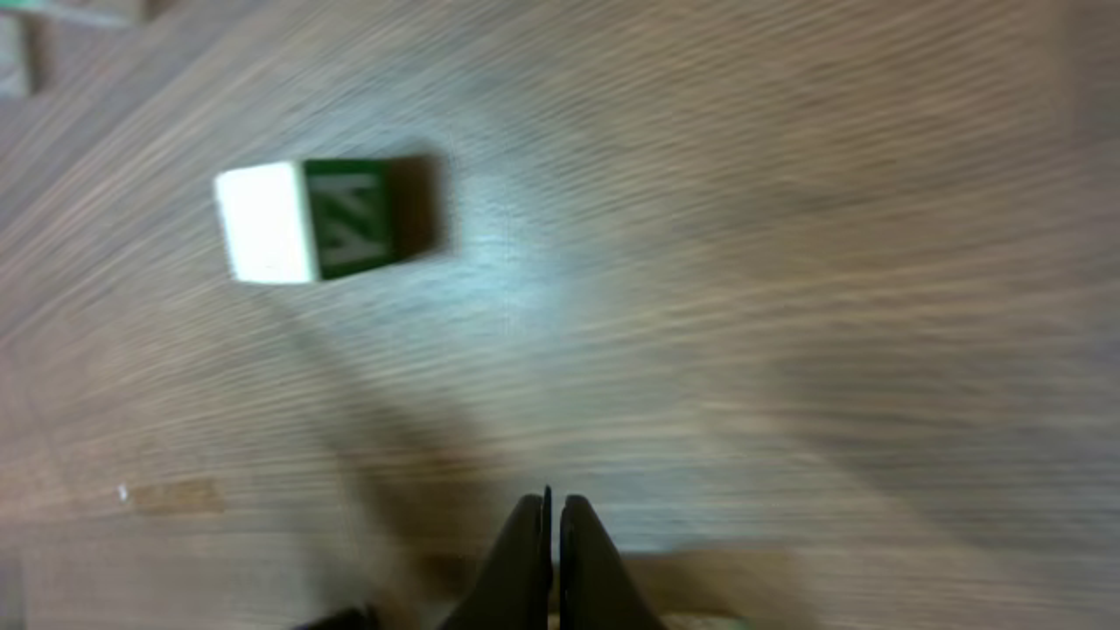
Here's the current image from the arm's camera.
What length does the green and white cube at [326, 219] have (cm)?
About 4 centimeters
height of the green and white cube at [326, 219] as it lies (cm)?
About 3 centimeters
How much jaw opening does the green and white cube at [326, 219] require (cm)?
About 3 centimeters
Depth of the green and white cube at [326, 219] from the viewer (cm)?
About 14 centimeters
